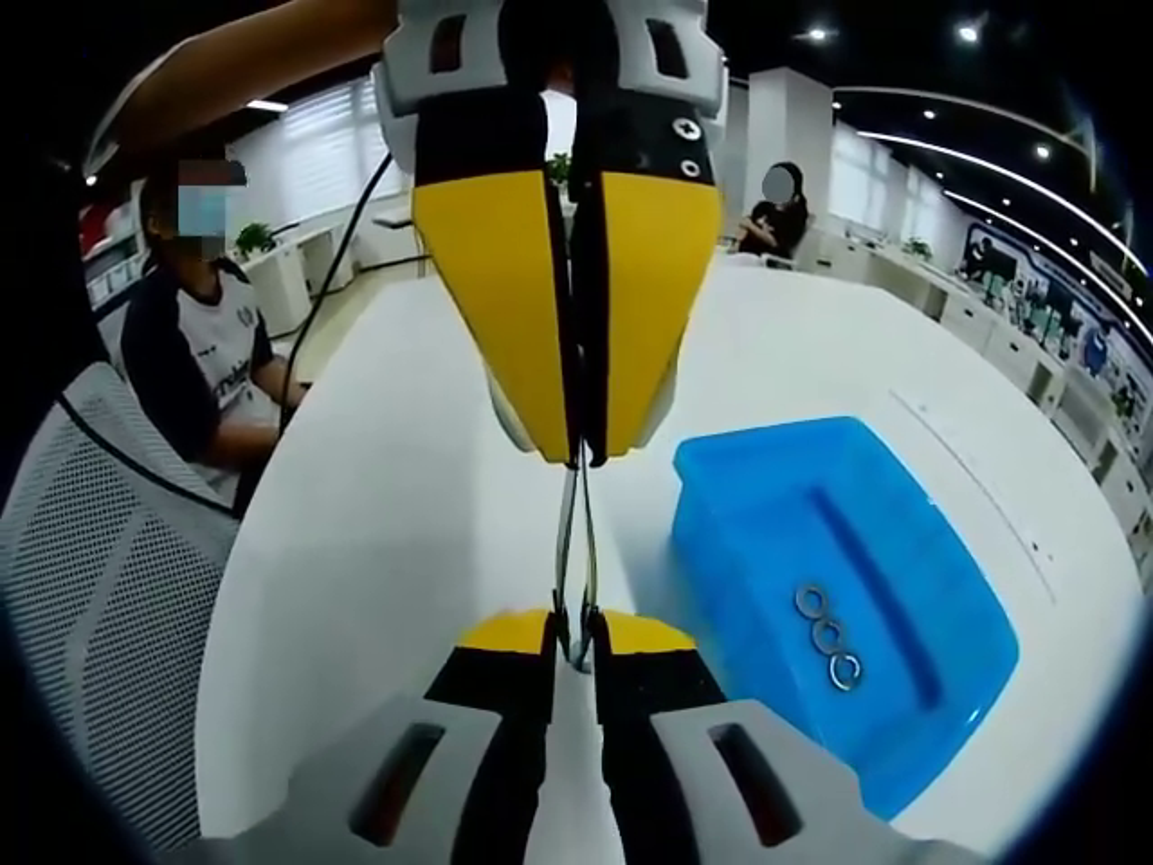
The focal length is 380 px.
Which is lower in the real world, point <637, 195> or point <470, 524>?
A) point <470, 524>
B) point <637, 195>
A

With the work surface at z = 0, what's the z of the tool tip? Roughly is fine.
25 millimetres

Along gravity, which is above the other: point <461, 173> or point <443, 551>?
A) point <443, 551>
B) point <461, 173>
B

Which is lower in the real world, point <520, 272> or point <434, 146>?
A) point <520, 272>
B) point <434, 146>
A

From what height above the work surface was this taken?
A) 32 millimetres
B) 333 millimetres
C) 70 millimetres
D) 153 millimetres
D

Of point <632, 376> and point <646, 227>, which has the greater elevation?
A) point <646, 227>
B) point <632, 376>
A

